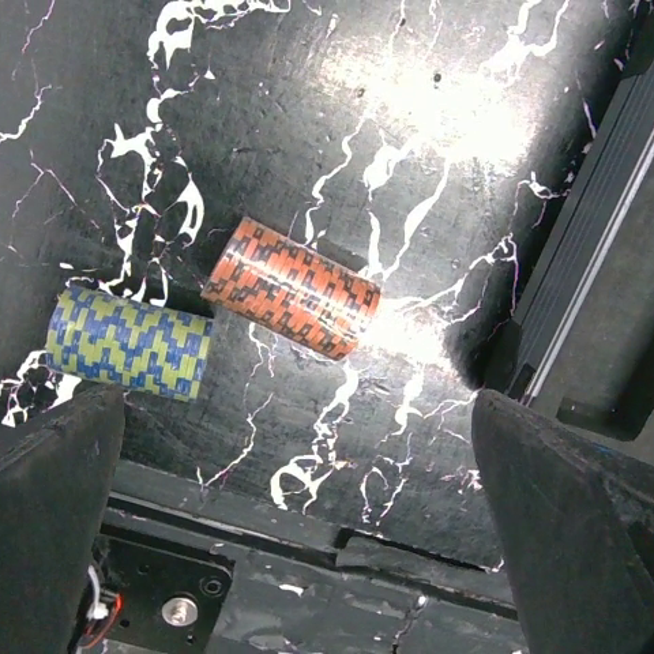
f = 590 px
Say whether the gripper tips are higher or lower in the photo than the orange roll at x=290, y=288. The gripper tips are lower in the photo.
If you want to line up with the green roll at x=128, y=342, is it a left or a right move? left
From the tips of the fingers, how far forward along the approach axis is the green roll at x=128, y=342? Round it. The green roll at x=128, y=342 is 7 centimeters ahead.
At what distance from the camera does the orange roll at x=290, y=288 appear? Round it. Looks like 24 centimeters.
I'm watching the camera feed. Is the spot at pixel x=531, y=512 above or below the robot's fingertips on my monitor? In the 2D image, the spot at pixel x=531, y=512 is below the robot's fingertips.
